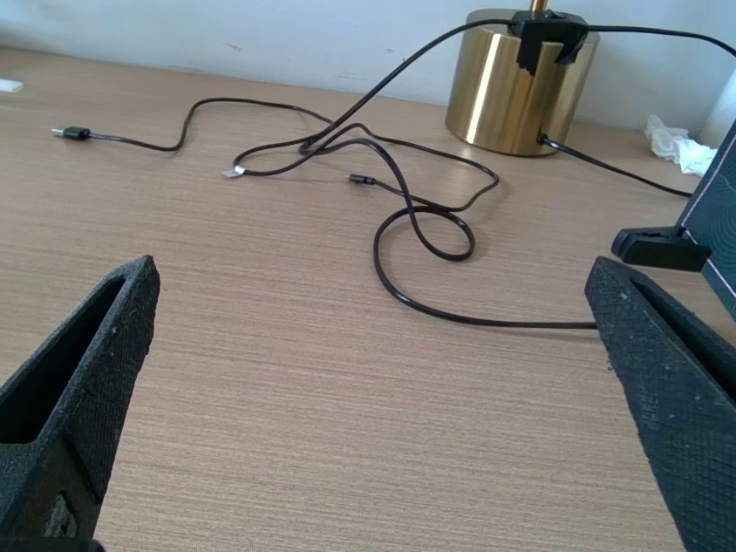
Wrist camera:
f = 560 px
Depth comparison of the surface at column 501, row 194 and the surface at column 166, row 249: the farther is the surface at column 501, row 194.
Straight-line distance, the surface at column 561, row 333 to the surface at column 225, row 418: 19.7 cm.
Seen from the camera, the surface at column 410, row 288 lies at a depth of 34.6 cm.
